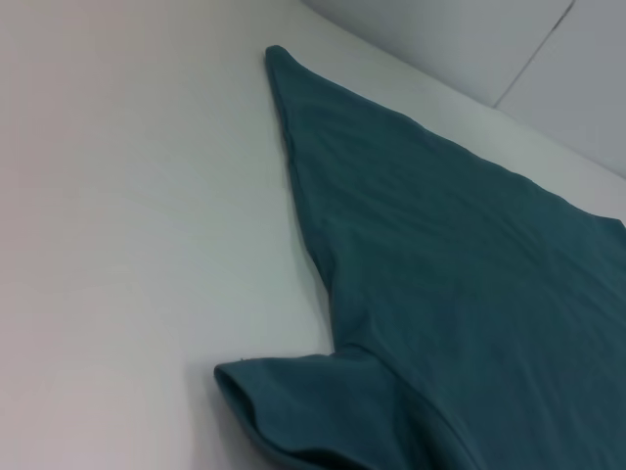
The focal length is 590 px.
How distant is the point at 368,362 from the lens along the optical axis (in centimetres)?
30.3

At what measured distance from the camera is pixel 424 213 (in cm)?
50.5

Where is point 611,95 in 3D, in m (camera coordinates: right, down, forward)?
(0.538, -0.253, 1.063)

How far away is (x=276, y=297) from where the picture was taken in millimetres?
309

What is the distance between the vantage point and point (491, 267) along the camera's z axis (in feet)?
1.596

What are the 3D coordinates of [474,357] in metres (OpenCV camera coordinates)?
(0.099, 0.070, 0.354)

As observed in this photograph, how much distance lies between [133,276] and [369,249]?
177 mm

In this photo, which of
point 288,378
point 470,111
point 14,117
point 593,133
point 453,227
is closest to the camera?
point 288,378

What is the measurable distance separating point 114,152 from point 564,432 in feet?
0.989

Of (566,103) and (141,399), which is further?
(566,103)

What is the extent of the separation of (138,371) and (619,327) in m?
0.453

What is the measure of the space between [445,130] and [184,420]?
2.026 feet

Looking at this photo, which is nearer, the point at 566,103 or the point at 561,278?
the point at 561,278

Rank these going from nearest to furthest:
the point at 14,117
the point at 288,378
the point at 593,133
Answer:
the point at 288,378 < the point at 14,117 < the point at 593,133

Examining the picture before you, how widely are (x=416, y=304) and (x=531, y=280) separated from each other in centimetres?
18.7

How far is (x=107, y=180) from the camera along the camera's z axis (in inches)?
12.26

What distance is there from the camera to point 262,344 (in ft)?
0.905

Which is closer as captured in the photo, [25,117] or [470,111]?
[25,117]

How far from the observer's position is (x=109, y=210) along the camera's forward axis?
11.54 inches

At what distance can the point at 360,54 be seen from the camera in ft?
2.790

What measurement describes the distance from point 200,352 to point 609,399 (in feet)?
0.995

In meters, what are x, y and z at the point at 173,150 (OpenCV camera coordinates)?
(-0.082, -0.055, 0.371)

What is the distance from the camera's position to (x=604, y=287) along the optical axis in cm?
59.4
